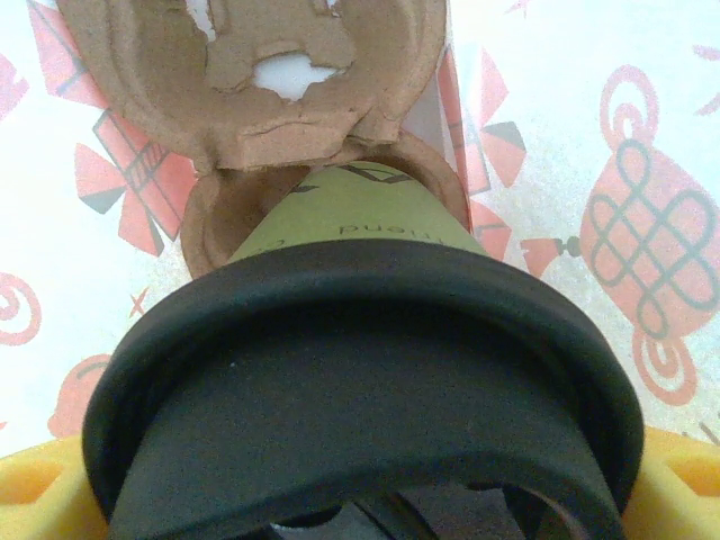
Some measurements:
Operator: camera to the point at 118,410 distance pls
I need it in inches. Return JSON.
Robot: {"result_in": 2.6}
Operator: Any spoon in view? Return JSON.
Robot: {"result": false}
